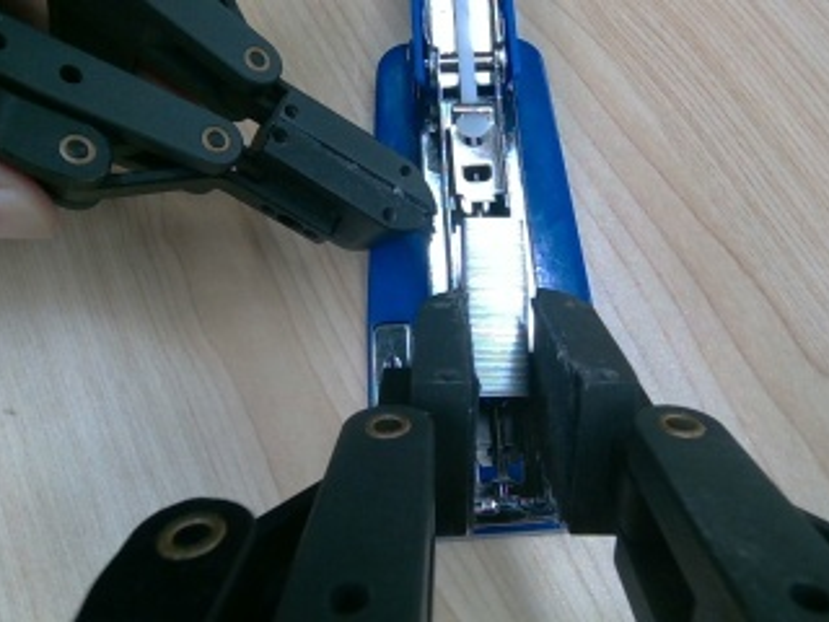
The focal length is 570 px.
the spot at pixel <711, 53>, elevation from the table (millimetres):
0
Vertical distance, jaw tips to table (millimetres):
36
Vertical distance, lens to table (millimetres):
146
